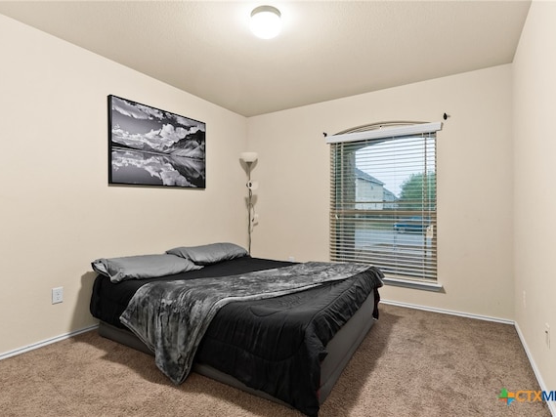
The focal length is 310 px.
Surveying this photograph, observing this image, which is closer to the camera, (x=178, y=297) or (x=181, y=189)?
(x=178, y=297)

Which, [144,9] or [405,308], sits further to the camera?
[405,308]

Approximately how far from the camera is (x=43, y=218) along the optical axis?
240 centimetres

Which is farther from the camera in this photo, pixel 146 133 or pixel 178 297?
pixel 146 133

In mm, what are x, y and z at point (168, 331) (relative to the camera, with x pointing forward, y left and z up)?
(2000, 722, -810)

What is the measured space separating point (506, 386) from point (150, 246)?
10.2 ft

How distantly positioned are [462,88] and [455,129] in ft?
1.36

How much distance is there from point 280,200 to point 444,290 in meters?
2.26

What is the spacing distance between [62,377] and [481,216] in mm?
3775

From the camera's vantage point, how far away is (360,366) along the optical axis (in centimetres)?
214

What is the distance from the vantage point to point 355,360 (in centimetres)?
222

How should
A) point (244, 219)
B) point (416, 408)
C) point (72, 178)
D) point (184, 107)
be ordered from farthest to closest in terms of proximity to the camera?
1. point (244, 219)
2. point (184, 107)
3. point (72, 178)
4. point (416, 408)

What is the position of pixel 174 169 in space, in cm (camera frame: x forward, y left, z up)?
(348, 119, 45)

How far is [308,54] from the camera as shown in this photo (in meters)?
2.80

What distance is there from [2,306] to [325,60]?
3.33 meters

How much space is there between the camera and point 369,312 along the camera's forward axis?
271 cm

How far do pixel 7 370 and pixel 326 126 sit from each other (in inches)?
152

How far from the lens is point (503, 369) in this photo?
2.13 metres

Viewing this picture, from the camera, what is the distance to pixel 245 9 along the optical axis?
2.15 meters

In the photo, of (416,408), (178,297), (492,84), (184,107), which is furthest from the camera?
(184,107)

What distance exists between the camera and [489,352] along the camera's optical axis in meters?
2.40

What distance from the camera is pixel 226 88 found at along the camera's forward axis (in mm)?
3574

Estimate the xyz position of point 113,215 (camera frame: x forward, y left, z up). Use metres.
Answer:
(2.91, 1.58, -0.07)
